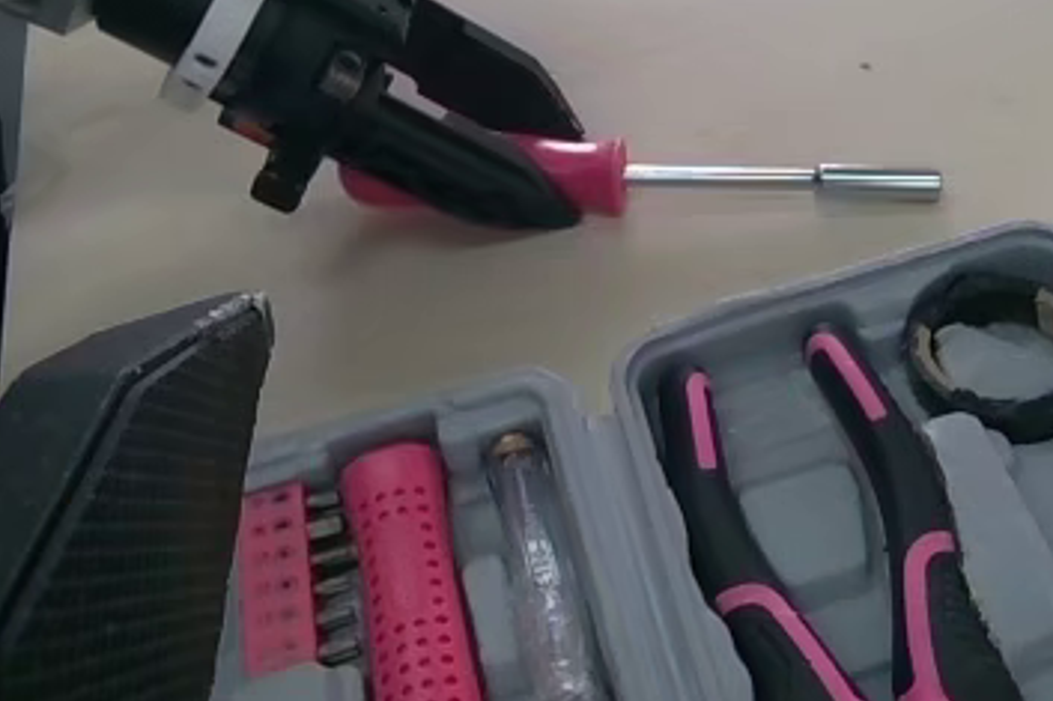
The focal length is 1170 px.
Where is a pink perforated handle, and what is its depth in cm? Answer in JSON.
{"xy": [425, 693], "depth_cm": 24.1}
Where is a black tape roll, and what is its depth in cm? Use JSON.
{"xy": [962, 299], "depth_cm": 28.7}
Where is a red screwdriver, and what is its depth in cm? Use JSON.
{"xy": [598, 174], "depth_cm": 34.1}
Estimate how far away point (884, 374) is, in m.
0.286
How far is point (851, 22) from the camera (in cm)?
39.0
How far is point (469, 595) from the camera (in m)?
0.264
